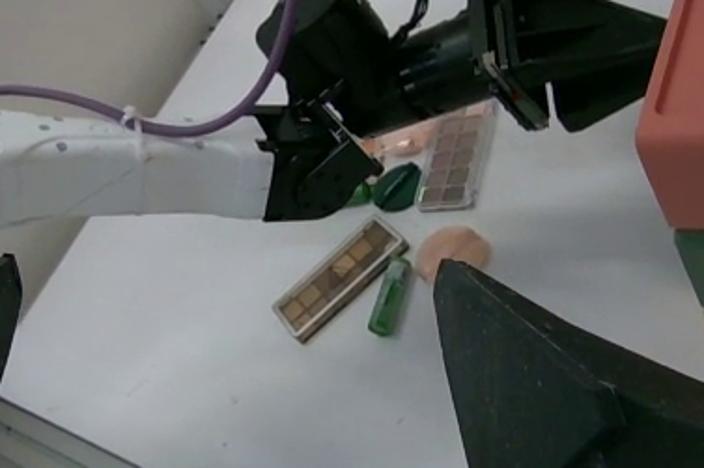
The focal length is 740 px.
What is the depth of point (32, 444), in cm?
76.6
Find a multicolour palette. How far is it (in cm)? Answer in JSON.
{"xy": [462, 138], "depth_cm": 68.0}
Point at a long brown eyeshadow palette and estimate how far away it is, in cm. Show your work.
Location: (366, 252)
Opposite edges: (286, 326), (391, 230)
Apparent span = sqrt((391 - 286)^2 + (326 - 230)^2) = 142 px
Physical span ≈ 12.7 cm
Depth = focal length * physical span / apparent span = 740 * 12.7 / 142 = 66.2 cm
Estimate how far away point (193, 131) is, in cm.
46.8
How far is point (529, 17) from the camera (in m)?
0.413
